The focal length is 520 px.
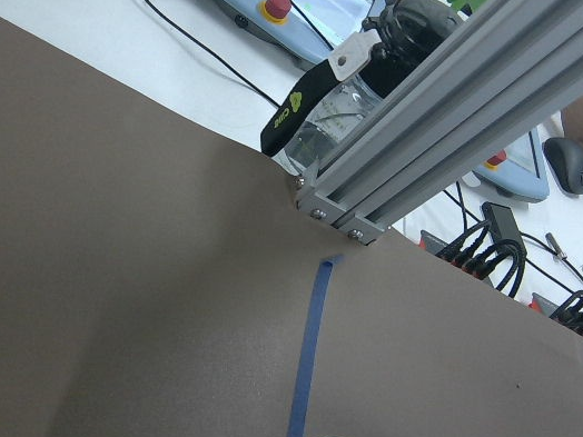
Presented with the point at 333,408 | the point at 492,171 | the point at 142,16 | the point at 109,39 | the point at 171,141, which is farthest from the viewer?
the point at 492,171

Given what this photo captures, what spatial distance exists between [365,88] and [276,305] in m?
0.149

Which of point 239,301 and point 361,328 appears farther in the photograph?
point 361,328

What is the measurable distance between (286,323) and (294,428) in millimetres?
60

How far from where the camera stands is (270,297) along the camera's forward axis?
319 mm

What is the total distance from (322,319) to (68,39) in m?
0.350

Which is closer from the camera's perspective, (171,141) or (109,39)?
(171,141)

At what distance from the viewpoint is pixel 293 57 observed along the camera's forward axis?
63.3 centimetres

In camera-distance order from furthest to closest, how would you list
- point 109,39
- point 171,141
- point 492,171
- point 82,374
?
1. point 492,171
2. point 109,39
3. point 171,141
4. point 82,374

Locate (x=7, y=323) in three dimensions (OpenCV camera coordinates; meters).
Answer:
(-0.132, 0.049, 0.235)

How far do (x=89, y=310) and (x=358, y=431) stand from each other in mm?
169

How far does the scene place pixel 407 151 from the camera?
1.005 feet

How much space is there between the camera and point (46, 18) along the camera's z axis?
18.33 inches

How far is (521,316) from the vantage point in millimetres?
447

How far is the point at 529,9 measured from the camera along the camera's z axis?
0.773 ft

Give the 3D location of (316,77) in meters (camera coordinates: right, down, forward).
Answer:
(0.016, -0.092, 0.336)

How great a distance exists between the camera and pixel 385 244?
1.306ft

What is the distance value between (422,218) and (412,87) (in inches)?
12.87

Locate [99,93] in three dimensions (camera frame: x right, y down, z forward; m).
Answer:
(-0.123, -0.080, 0.327)

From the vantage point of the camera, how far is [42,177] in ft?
0.916

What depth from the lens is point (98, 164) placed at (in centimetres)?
30.2

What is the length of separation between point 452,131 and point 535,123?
0.136 feet
